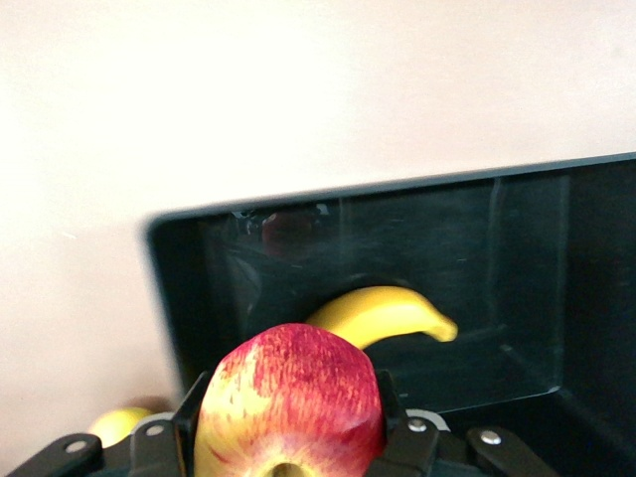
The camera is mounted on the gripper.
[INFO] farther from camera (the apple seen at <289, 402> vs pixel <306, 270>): pixel <306, 270>
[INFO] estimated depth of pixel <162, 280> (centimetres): 20.8
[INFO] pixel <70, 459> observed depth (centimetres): 9.8
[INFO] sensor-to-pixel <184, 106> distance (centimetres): 27.7
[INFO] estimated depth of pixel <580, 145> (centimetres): 31.4
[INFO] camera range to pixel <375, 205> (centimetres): 30.6
